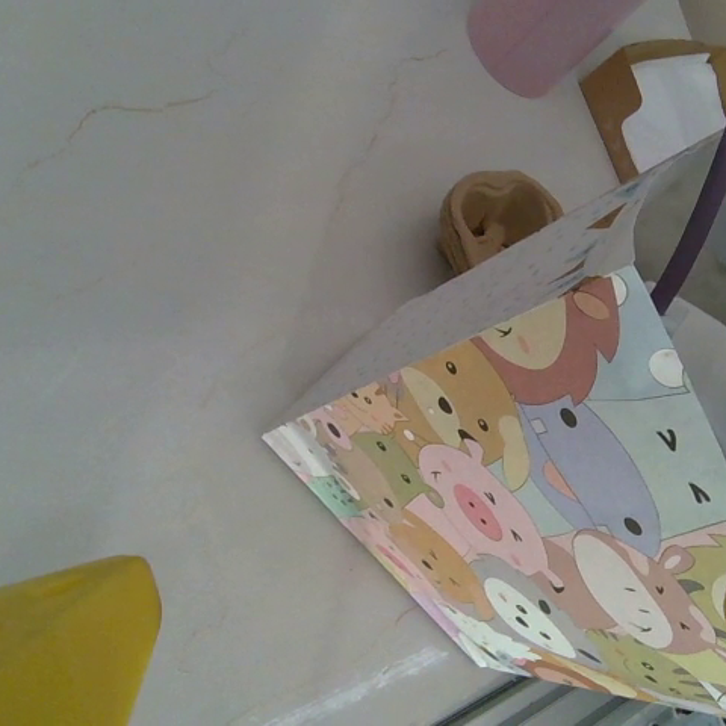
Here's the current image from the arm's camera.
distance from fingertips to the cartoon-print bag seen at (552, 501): 11cm
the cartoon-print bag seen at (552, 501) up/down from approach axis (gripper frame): 6cm down
